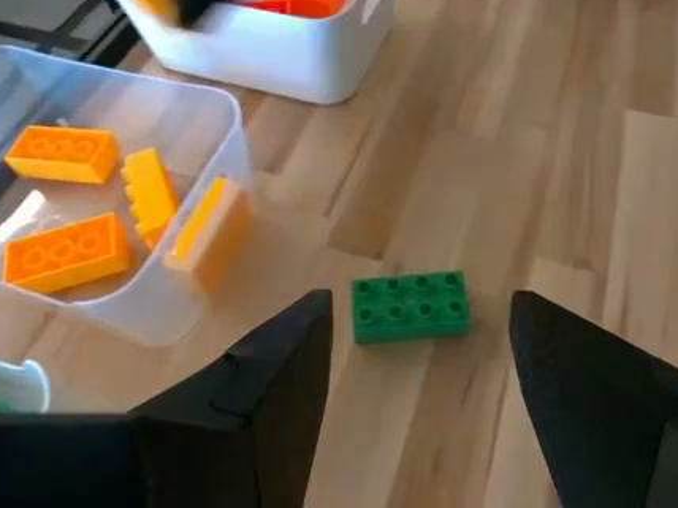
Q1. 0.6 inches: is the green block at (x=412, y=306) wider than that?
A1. yes

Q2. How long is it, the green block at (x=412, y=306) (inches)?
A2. 2.5 inches

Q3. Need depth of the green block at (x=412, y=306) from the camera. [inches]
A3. 11.1 inches

